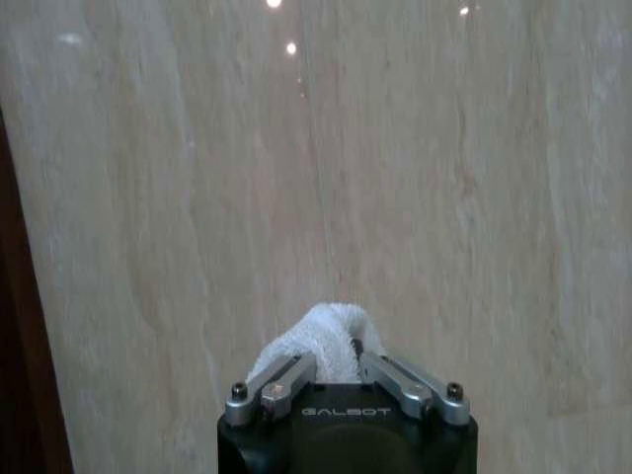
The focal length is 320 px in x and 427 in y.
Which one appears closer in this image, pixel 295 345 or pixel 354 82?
pixel 295 345

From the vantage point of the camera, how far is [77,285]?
0.247m

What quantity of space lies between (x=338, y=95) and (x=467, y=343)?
0.552ft

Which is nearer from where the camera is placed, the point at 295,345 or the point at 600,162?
the point at 295,345

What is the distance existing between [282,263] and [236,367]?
0.073 meters

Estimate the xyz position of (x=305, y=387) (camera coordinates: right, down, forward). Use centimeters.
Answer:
(-0.7, 5.0, 14.4)

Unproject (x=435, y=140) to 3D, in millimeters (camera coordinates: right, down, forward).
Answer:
(82, -53, 227)

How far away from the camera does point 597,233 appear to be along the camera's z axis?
9.09 inches

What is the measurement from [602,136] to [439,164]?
0.113 m

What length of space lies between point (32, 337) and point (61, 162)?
0.106m

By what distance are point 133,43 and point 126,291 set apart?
137 millimetres

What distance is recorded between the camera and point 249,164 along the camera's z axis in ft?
0.763

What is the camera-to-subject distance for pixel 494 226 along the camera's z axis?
0.763 feet

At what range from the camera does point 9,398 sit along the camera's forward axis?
24.1 cm

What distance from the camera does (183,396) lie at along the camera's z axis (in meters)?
0.253

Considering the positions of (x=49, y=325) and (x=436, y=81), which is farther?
(x=49, y=325)

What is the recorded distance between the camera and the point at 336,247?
9.33 inches

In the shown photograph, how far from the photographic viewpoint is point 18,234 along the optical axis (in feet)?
0.805

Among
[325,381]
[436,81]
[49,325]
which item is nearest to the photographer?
[325,381]

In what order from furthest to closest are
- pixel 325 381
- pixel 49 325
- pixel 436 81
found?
pixel 49 325 > pixel 436 81 > pixel 325 381

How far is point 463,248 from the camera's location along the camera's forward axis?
23.5 cm

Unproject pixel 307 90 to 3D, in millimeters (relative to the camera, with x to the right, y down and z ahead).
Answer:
(-9, -79, 226)

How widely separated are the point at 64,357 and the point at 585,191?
406 millimetres
